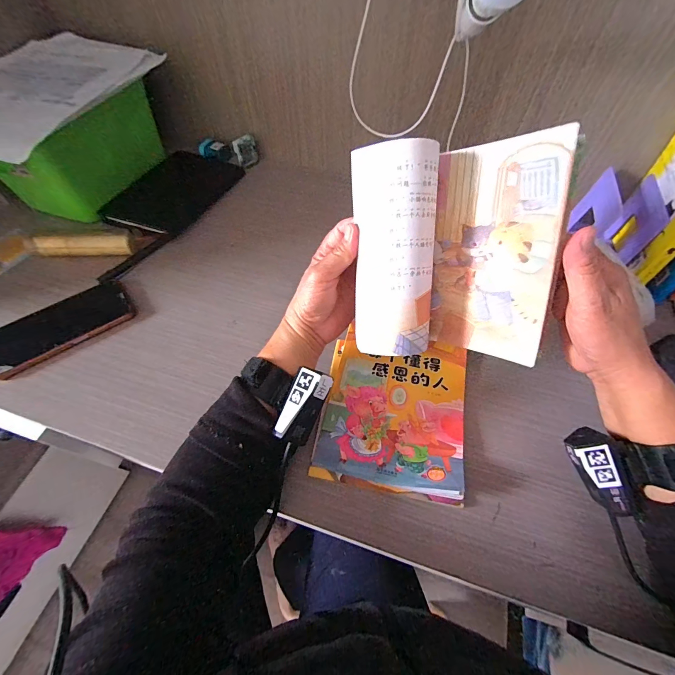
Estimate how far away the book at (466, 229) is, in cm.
30.3
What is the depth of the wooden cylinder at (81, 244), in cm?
48.5
